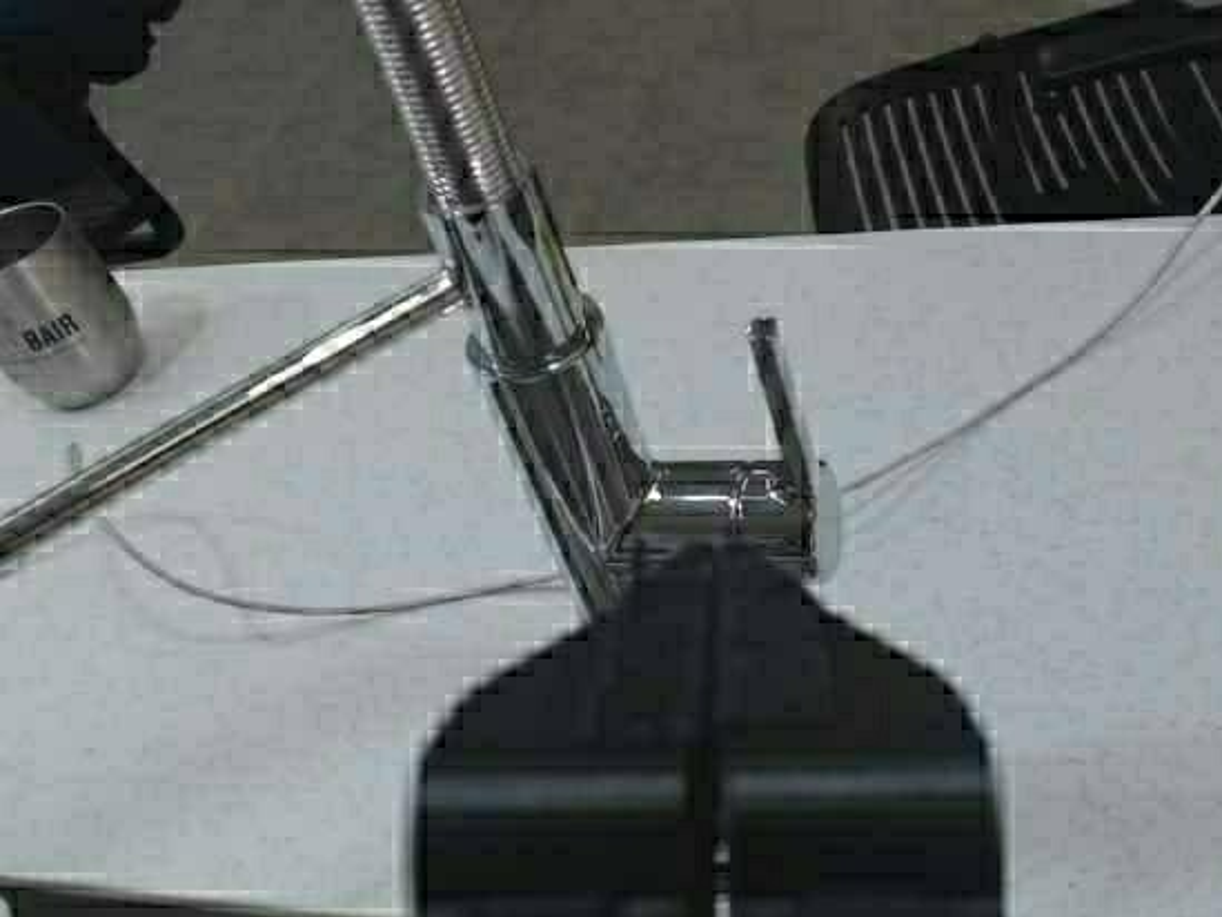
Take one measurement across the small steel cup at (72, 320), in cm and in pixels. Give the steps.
Real size ≈ 10.7 cm
Edges: (72, 223), (72, 408)
Size in pixels = 408 − 223 = 185 px
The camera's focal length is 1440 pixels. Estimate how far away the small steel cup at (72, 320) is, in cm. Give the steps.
Distance = focal length × real size / size in pixels = 1440 × 10.7 / 185 = 83.3 cm
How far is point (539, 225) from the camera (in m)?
0.362
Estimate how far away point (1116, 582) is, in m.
0.605
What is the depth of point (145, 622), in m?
0.693
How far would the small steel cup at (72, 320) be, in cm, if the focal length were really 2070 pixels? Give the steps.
Distance = focal length × real size / size in pixels = 2070 × 10.7 / 185 = 119.7 cm
